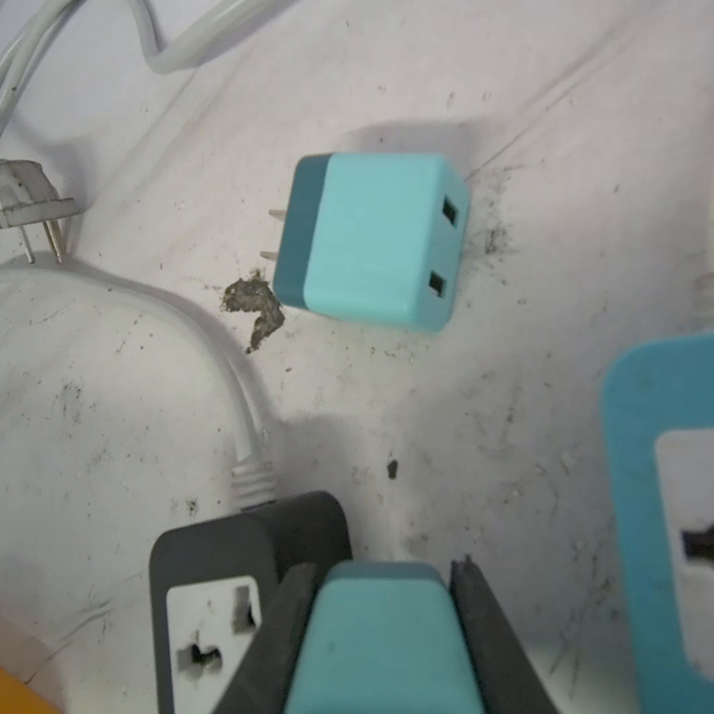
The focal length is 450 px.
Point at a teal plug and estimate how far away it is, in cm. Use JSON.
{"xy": [375, 215], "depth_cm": 11.1}
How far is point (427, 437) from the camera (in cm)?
12.5
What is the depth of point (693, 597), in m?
0.07
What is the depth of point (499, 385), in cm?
11.7
